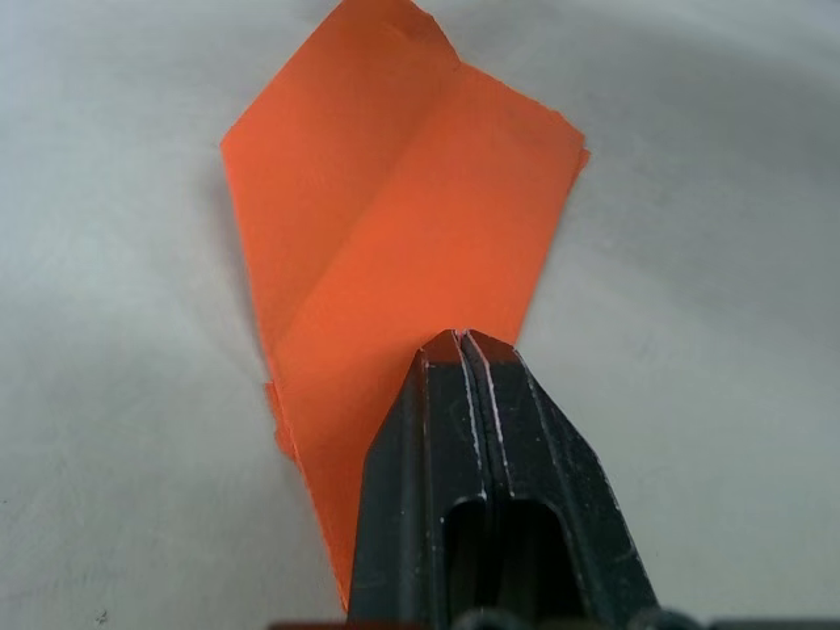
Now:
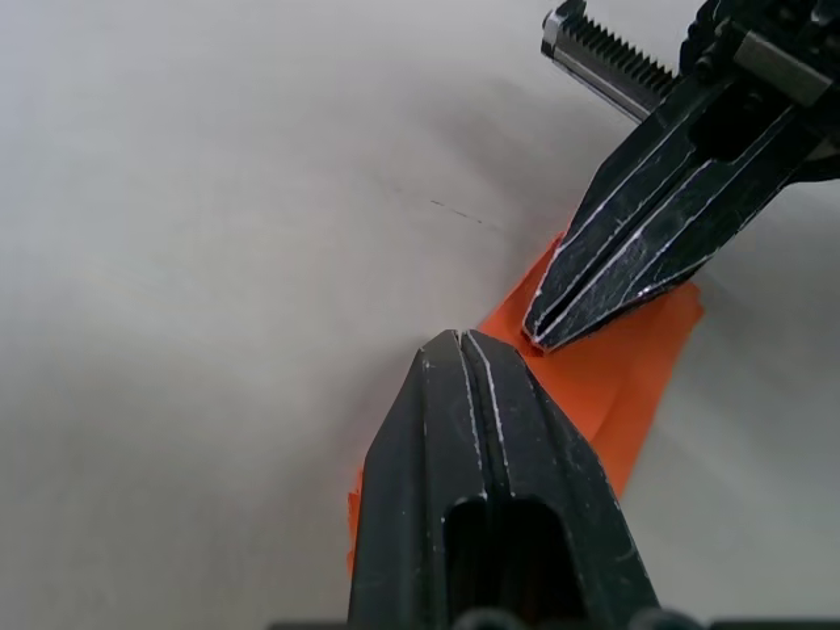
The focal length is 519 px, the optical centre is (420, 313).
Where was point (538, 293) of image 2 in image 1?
moved
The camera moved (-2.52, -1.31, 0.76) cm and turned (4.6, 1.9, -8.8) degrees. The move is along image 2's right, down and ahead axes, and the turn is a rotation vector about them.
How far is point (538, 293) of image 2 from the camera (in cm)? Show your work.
Same point in image 1: it moved, so can't triangulate
Depth ≈ 10.9 cm
